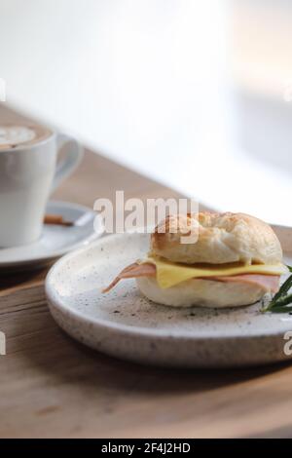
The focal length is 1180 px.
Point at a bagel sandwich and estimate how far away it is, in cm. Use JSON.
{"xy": [208, 262], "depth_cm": 84.3}
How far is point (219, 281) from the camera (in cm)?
82.1
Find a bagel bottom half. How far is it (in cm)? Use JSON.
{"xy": [201, 293], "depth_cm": 82.9}
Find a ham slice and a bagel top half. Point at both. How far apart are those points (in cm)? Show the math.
Ham slice: at (242, 278), depth ≈ 82.4 cm
Bagel top half: at (216, 240), depth ≈ 84.1 cm
Offset in the image plane ≈ 3.2 cm
Depth offset = 84.1 - 82.4 = 1.7 cm
Distance = sqrt(offset in the image plane^2 + depth offset^2) = sqrt(3.2^2 + 1.7^2) = 3.6 cm
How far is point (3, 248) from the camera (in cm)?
106.9
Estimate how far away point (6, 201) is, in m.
1.060
